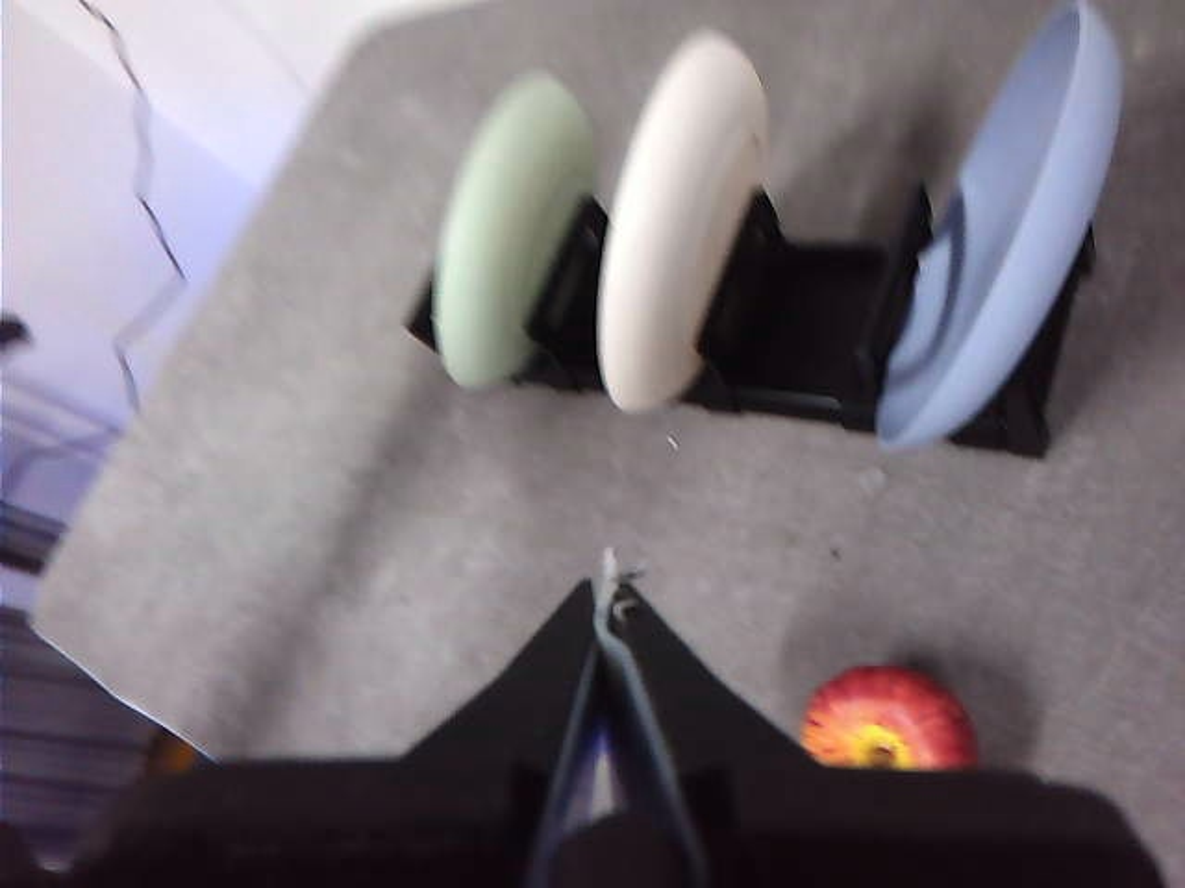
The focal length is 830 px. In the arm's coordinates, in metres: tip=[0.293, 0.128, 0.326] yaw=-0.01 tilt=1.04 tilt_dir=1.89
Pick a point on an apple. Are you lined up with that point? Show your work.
Apple: pixel (878, 716)
Where the gripper would land if lowered vertically: (938, 853)
Error right in the image ≈ -0.004 m
Error up in the image ≈ 0.043 m
Image right, in the arm's axes = (cos(yaw), sin(yaw)) = (cos(-0.01), sin(-0.01)) = (1.000, -0.010)
Image up, in the arm's axes = (-sin(yaw), cos(yaw)) = (0.010, 1.000)
Move = error right * image right + error up * image up = -0.004 * (1.000, -0.010) + 0.043 * (0.010, 1.000) = (-0.004, 0.043) m
New position = tip + move = (0.293, 0.128) + (-0.004, 0.043) = (0.289, 0.171) m
Length of the move = sqrt((-0.004)^2 + 0.043^2) = 0.043 m
Lined up (within 0.02 m)? 0.043 >= 0.02, so no
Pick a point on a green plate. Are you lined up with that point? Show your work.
Green plate: pixel (528, 171)
Where the gripper would land if lowered vertically: (938, 853)
Error right in the image ≈ -0.123 m
Error up in the image ≈ 0.326 m
Image right, in the arm's axes = (cos(yaw), sin(yaw)) = (cos(-0.01), sin(-0.01)) = (1.000, -0.010)
Image up, in the arm's axes = (-sin(yaw), cos(yaw)) = (0.010, 1.000)
Move = error right * image right + error up * image up = -0.123 * (1.000, -0.010) + 0.326 * (0.010, 1.000) = (-0.120, 0.327) m
New position = tip + move = (0.293, 0.128) + (-0.120, 0.327) = (0.173, 0.455) m
Length of the move = sqrt((-0.120)^2 + 0.327^2) = 0.348 m
Lined up (within 0.02 m)? 0.348 >= 0.02, so no
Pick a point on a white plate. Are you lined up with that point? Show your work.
White plate: pixel (689, 184)
Where the gripper would land if lowered vertically: (938, 853)
Error right in the image ≈ -0.031 m
Error up in the image ≈ 0.267 m
Image right, in the arm's axes = (cos(yaw), sin(yaw)) = (cos(-0.01), sin(-0.01)) = (1.000, -0.010)
Image up, in the arm's axes = (-sin(yaw), cos(yaw)) = (0.010, 1.000)
Move = error right * image right + error up * image up = -0.031 * (1.000, -0.010) + 0.267 * (0.010, 1.000) = (-0.028, 0.267) m
New position = tip + move = (0.293, 0.128) + (-0.028, 0.267) = (0.265, 0.395) m
Length of the move = sqrt((-0.028)^2 + 0.267^2) = 0.268 m
Lined up (within 0.02 m)? 0.268 >= 0.02, so no
